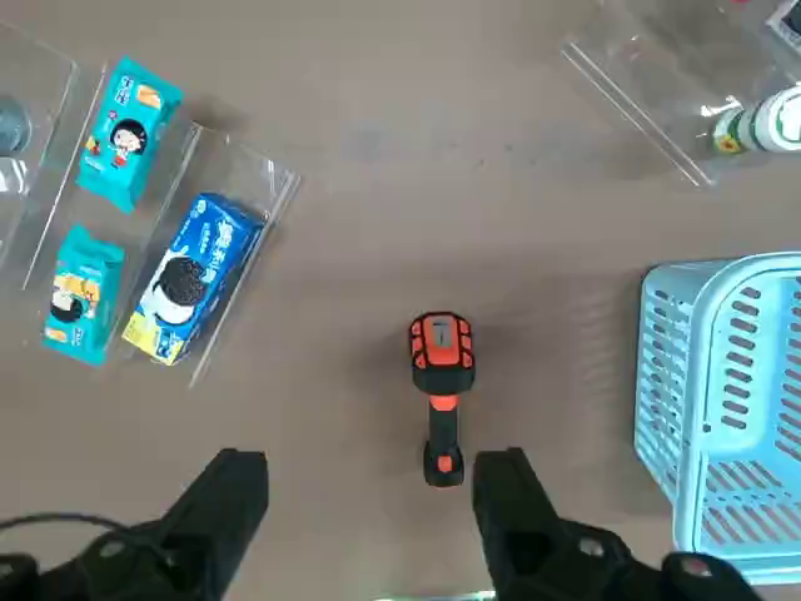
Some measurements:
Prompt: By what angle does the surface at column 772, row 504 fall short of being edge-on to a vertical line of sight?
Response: 5°

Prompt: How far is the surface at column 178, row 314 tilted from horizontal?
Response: 2°

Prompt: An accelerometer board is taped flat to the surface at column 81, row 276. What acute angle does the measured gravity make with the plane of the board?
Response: 86°

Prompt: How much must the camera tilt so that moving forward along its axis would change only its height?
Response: 13°

